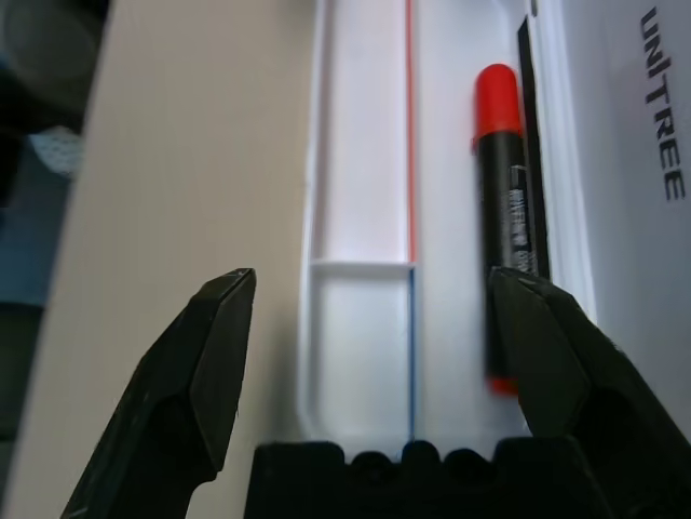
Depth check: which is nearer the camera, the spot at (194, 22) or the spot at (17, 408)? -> the spot at (194, 22)
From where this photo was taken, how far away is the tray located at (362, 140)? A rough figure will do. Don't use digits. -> seven inches
